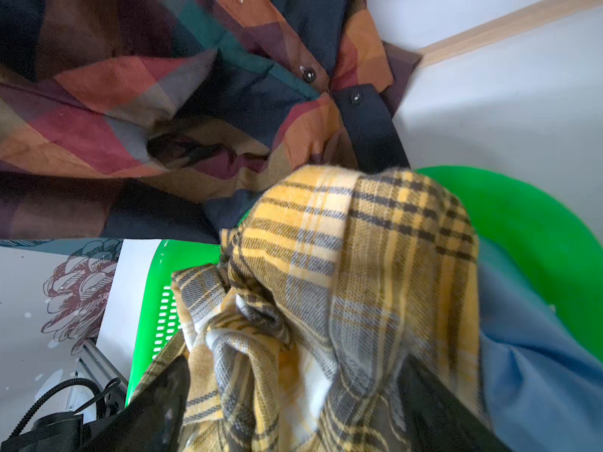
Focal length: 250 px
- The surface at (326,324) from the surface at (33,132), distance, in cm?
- 19.1 cm
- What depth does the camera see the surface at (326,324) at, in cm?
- 11.7 cm
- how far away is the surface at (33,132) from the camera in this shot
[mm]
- 140 mm
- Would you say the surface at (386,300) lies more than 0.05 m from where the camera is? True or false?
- true
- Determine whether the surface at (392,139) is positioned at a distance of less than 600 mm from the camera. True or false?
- true
